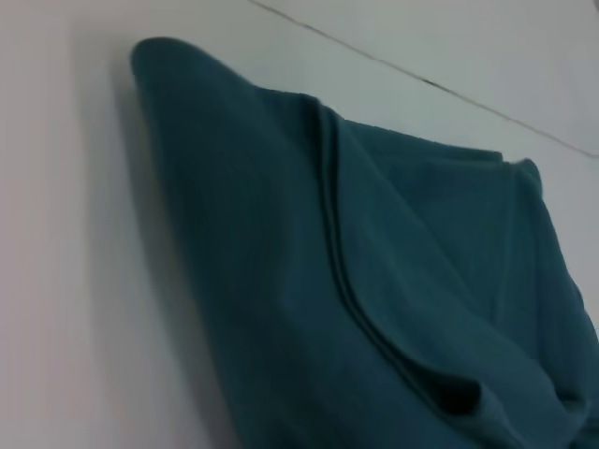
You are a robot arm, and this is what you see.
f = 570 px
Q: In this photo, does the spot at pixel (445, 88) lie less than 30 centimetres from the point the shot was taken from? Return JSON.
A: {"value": false}
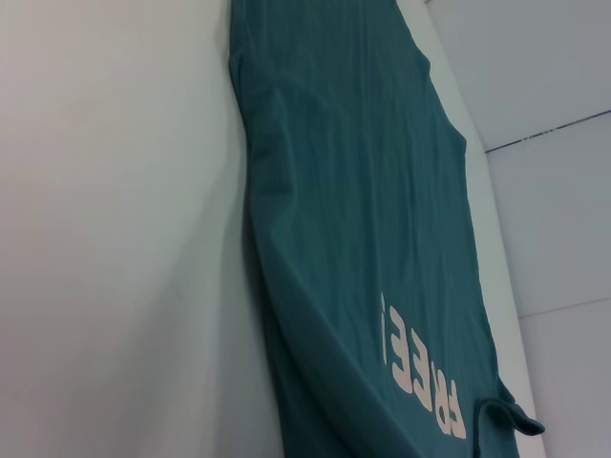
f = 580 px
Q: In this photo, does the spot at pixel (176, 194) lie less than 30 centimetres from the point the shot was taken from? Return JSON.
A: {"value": true}
